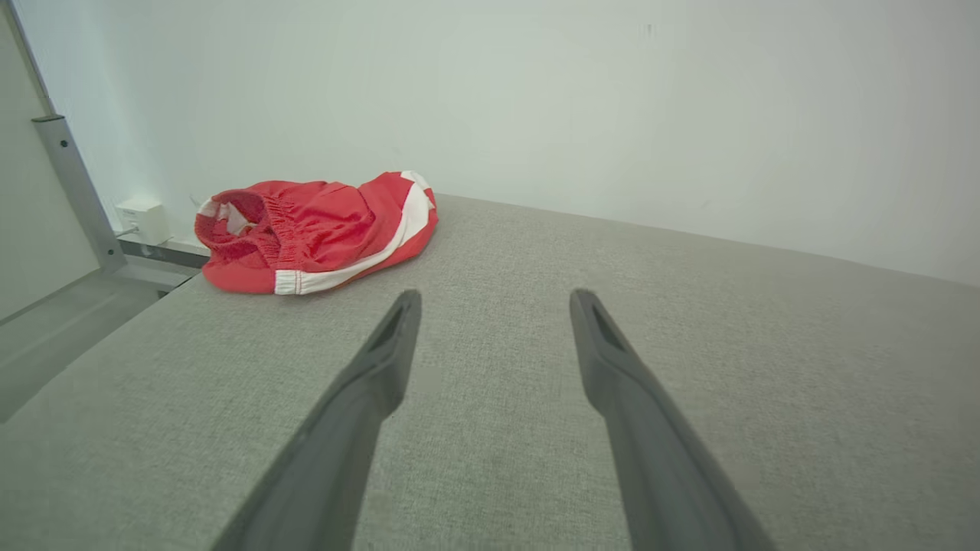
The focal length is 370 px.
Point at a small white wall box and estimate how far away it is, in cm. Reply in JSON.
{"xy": [141, 211], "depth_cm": 79.5}
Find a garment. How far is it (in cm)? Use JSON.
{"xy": [297, 238], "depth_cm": 30.7}
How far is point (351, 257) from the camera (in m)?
0.285
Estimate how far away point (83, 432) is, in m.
0.197
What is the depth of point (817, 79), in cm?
51.9
